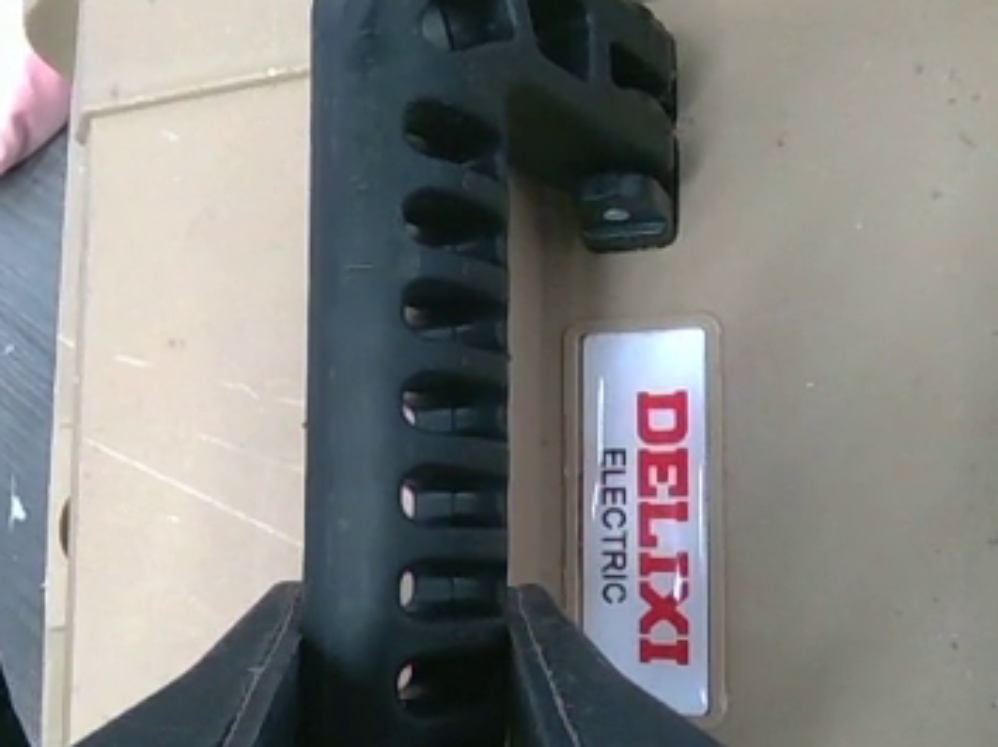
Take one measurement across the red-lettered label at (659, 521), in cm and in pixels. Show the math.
Physical span ≈ 1.9 cm
Edges: (581, 522), (705, 521)
Span in pixels = √((705 - 581)² + (522 - 521)²) = 124 px
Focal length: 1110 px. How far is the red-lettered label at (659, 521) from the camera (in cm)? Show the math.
Distance from the camera = focal length · physical span / span in pixels = 1110 · 1.9 / 124 = 17.0 cm
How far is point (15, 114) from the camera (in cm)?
44.7
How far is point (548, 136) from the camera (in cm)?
14.4
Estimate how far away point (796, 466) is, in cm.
16.6
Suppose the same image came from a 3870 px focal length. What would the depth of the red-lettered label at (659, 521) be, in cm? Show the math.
Distance from the camera = focal length · physical span / span in pixels = 3870 · 1.9 / 124 = 59.3 cm
